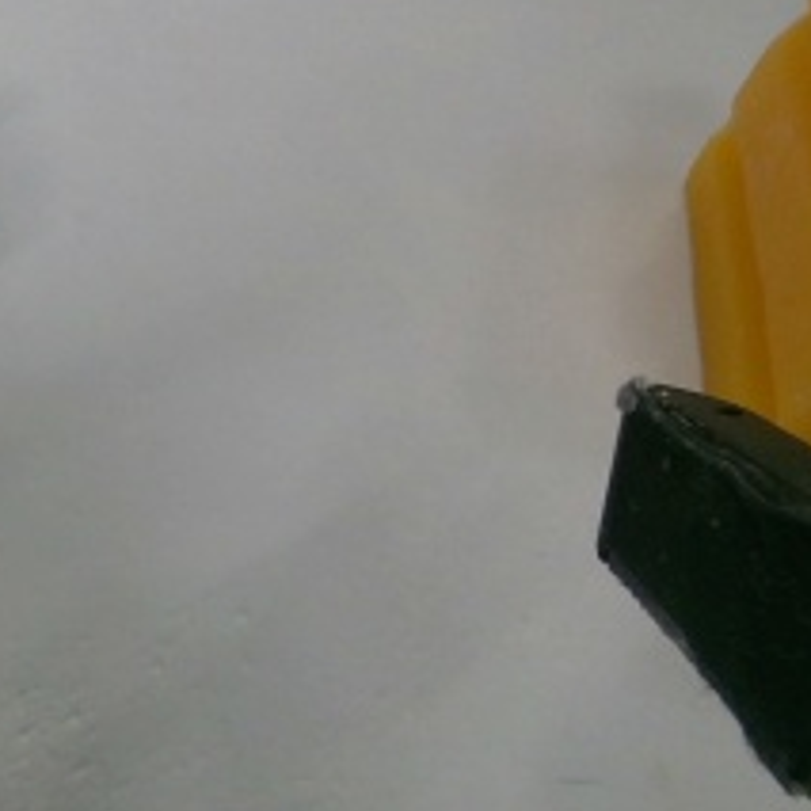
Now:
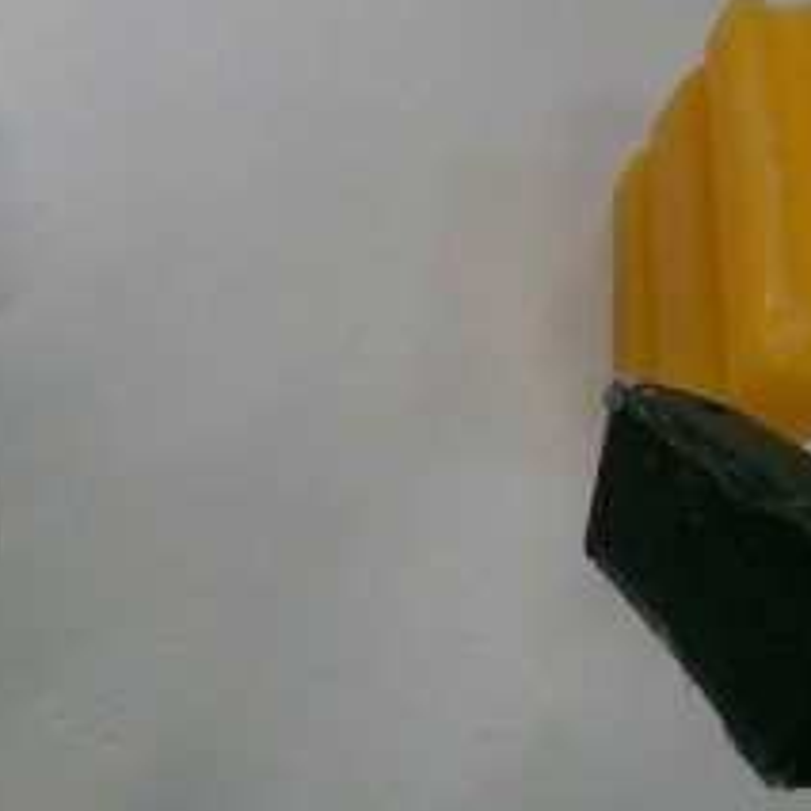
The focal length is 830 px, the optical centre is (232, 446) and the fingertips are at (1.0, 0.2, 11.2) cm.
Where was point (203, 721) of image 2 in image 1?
[205, 745]
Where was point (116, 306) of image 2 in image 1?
[126, 267]
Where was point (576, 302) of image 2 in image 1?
[650, 289]
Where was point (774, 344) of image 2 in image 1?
out of view
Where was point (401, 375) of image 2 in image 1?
[451, 357]
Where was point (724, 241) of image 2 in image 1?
out of view
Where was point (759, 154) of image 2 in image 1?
out of view
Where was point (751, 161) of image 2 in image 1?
out of view
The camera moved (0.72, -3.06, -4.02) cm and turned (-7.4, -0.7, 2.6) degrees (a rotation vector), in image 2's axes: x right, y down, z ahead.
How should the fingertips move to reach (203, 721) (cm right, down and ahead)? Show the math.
Match in image 1: (205, 745)
Lens distortion: small
Without the rotation = (205, 745) rotated by (7.4, 0.7, -2.6) degrees = (227, 629)
Disparity in y = 629 - 721 = -92 px
Pixels from centre = 629 - 446 = 183 px
Depth = (focal length × move down - pixels from centre × move ahead) / disparity = (830 × (-3.06) - 183 × (-4.02)) / (-92) = (-2539.8 - (-735.66)) / (-92) = -1804.14 / (-92) = 19.6 cm
Right of the camera = (x - centre x) × depth / focal length = (203 - 232) × 19.6 / 830 = -0.7 cm
Down from the camera = (y - centre y) × depth / focal length = (721 - 446) × 19.6 / 830 = 6.5 cm
From the fingertips = (right, down, depth) - fingertips = (-0.7, 6.5, 19.6) - (1.0, 0.2, 11.2) = (-1.7, 6.3, 8.4) cm
Between the fingers? no
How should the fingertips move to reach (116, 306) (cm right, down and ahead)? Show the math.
Match in image 1: (126, 267)
Lens distortion: small
Without the rotation = (126, 267) rotated by (7.4, 0.7, -2.6) degrees = (122, 156)
Disparity in y = 156 - 306 = -150 px
Pixels from centre = 156 - 446 = -290 px
Depth = (focal length × move down - pixels from centre × move ahead) / disparity = (830 × (-3.06) - (-290) × (-4.02)) / (-150) = (-2539.8 - 1165.8) / (-150) = -3705.6 / (-150) = 24.7 cm
Right of the camera = (x - centre x) × depth / focal length = (116 - 232) × 24.7 / 830 = -3.5 cm
Down from the camera = (y - centre y) × depth / focal length = (306 - 446) × 24.7 / 830 = -4.2 cm
From the fingertips = (right, down, depth) - fingertips = (-3.5, -4.2, 24.7) - (1.0, 0.2, 11.2) = (-4.5, -4.4, 13.5) cm
Between the fingers? no
